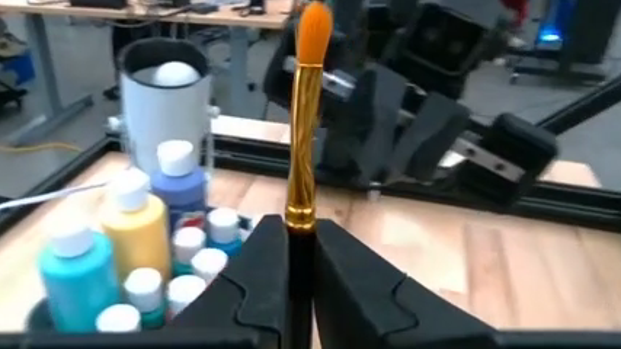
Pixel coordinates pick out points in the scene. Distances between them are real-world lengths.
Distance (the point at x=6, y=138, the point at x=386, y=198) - 257cm
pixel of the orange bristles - x=313, y=29
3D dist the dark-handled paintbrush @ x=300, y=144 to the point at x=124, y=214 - 29cm
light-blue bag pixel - not in this picture
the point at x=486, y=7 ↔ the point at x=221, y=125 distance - 57cm
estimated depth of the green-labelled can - not in frame
